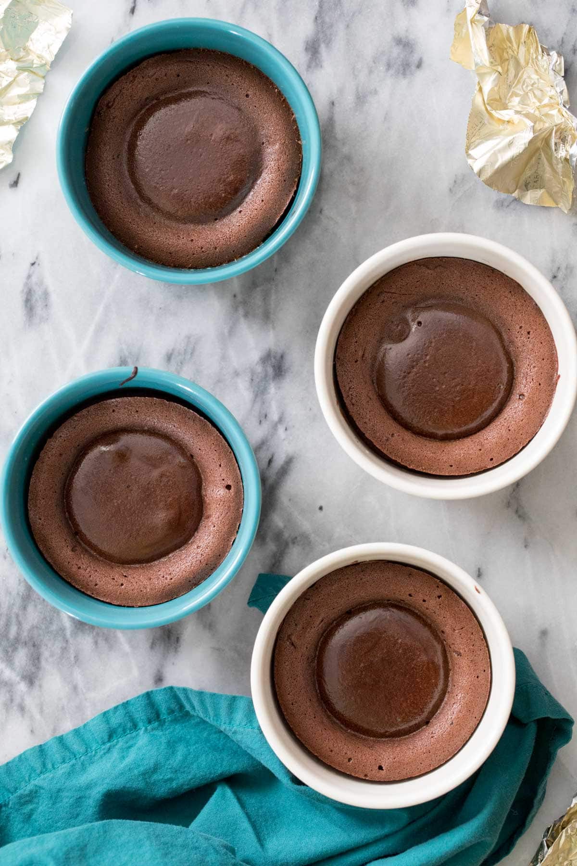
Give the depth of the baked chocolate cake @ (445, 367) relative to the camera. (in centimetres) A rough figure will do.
~44 cm
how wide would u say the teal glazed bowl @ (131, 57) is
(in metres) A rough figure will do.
~0.09 m
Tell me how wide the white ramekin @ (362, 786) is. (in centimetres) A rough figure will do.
~9 cm
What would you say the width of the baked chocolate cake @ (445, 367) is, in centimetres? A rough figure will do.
~8 cm
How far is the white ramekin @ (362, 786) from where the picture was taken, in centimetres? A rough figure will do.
~42 cm
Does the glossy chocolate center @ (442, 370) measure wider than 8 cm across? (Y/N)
N
